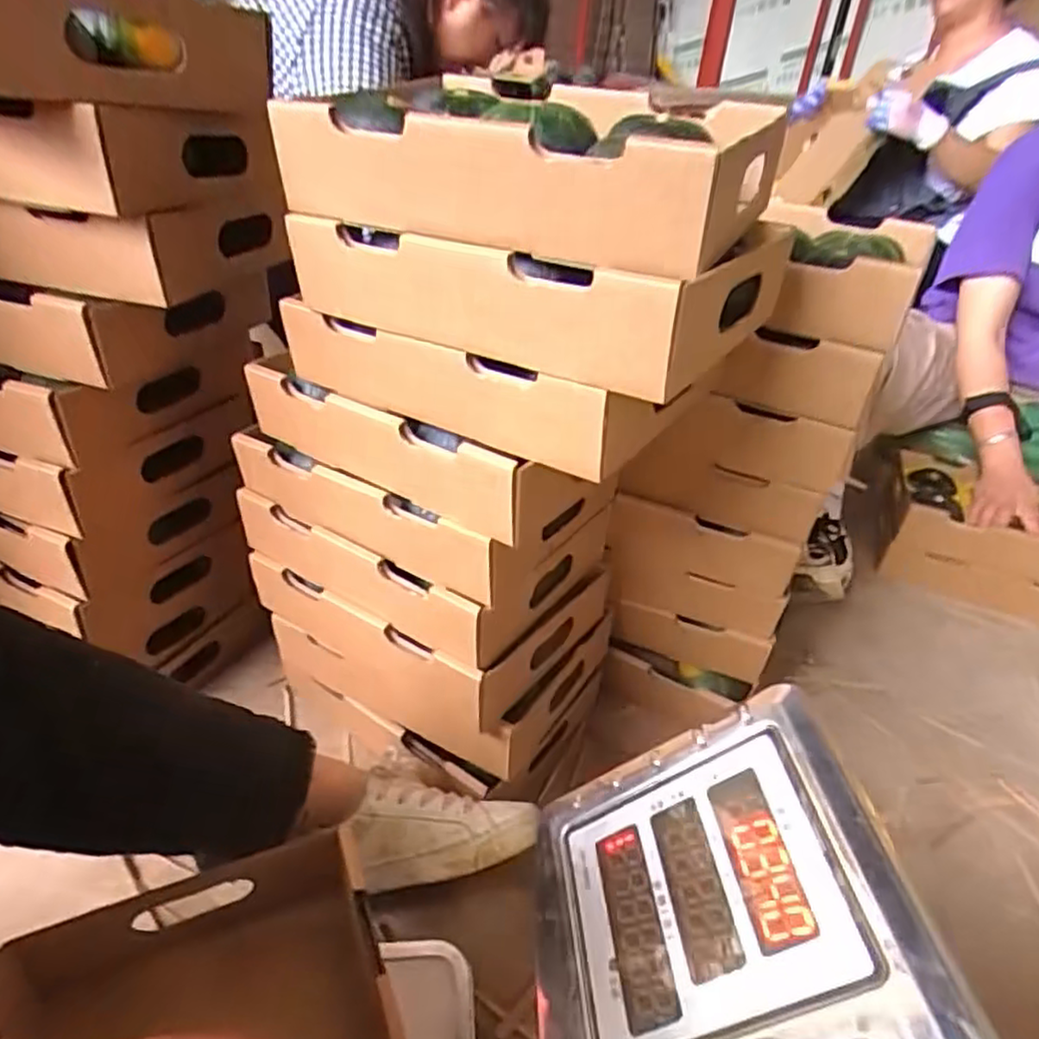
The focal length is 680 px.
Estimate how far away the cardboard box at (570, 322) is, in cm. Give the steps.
Opposite edges: (300, 294), (775, 303)
True size ~ 34.8 cm
Size in the image = sqrt((775 - 300)**2 + (303 - 294)**2) = 475 px
Depth = focal length * true size / size in the image = 680 * 34.8 / 475 = 49.8 cm
